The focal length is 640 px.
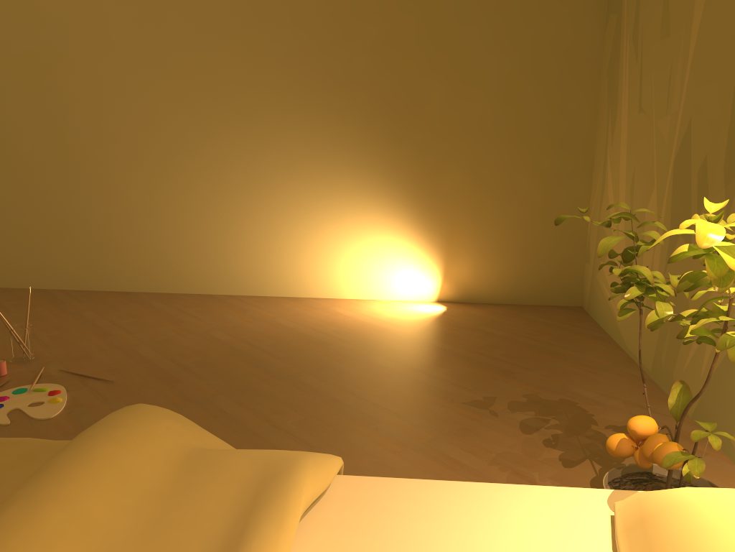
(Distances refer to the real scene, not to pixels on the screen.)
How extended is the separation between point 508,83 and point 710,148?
64.1 inches

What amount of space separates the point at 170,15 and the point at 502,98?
79.1 inches

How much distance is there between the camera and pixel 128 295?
4036 millimetres

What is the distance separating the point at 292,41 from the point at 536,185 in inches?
65.6

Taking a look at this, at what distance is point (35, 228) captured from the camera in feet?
13.4

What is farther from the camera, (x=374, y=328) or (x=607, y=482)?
(x=374, y=328)

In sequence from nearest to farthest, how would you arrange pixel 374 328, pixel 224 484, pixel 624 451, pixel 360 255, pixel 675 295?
pixel 224 484
pixel 624 451
pixel 675 295
pixel 374 328
pixel 360 255

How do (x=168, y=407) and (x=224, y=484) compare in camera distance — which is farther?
(x=168, y=407)

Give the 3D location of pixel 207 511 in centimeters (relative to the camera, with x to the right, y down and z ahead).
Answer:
(-25, 36, 98)

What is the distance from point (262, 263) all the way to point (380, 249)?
753 mm

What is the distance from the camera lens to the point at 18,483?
1.05m

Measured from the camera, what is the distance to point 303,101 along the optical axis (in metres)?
3.78

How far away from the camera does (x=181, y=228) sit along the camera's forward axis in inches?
158

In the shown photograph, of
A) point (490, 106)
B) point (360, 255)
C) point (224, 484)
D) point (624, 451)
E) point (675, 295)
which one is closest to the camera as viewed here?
point (224, 484)

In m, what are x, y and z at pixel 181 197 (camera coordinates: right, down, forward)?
(-1.15, -0.49, 3.96)

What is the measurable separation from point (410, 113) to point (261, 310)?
145 cm

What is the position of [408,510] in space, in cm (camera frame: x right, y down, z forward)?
(7, 39, 105)

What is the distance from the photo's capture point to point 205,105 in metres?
3.83

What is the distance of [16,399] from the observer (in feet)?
7.91

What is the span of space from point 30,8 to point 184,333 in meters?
2.24

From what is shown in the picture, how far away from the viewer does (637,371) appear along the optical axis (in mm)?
2810

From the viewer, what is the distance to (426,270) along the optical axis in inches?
155

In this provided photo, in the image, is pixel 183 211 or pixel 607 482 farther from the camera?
pixel 183 211
